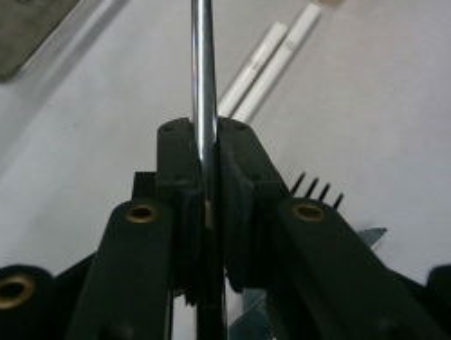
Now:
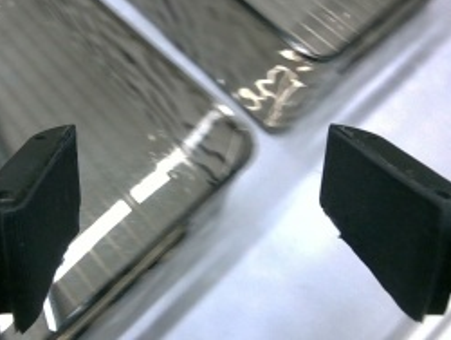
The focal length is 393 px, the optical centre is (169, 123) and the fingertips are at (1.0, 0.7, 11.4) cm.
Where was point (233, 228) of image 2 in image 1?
out of view
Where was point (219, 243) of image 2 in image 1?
out of view
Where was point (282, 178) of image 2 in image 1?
[14, 121]
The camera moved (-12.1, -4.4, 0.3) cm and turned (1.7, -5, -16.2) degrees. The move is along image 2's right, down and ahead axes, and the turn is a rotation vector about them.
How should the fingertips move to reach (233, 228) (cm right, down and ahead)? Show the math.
Same point in image 1: out of view, so can't triangulate
Depth ≈ 19.8 cm
Right of the camera = (x - centre x) · depth / focal length = (233 - 169) · 19.8 / 393 = 3.2 cm
Down from the camera = (y - centre y) · depth / focal length = (228 - 123) · 19.8 / 393 = 5.3 cm
From the fingertips = (right, down, depth) - fingertips = (3.2, 5.3, 19.8) - (1.0, 0.7, 11.4) = (2.2, 4.6, 8.4) cm
Between the fingers? no
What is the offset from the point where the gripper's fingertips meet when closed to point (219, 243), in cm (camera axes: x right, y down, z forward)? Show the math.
Same point in image 1: out of view, so can't triangulate
Depth ≈ 19.5 cm
Right of the camera = (x - centre x) · depth / focal length = (219 - 169) · 19.5 / 393 = 2.5 cm
Down from the camera = (y - centre y) · depth / focal length = (243 - 123) · 19.5 / 393 = 6.0 cm
From the fingertips = (right, down, depth) - fingertips = (2.5, 6.0, 19.5) - (1.0, 0.7, 11.4) = (1.5, 5.3, 8.1) cm
Between the fingers? no
